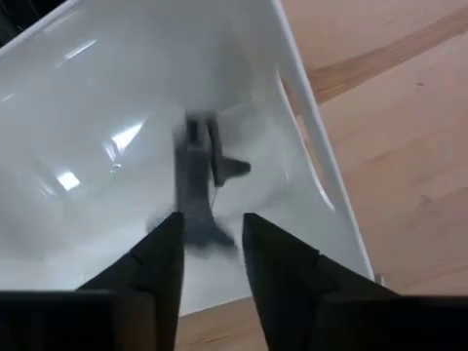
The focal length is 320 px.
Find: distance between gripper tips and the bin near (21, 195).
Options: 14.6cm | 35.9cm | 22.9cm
14.6cm
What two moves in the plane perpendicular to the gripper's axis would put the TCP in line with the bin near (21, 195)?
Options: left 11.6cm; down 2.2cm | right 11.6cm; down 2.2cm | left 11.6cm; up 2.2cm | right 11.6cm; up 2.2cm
left 11.6cm; down 2.2cm
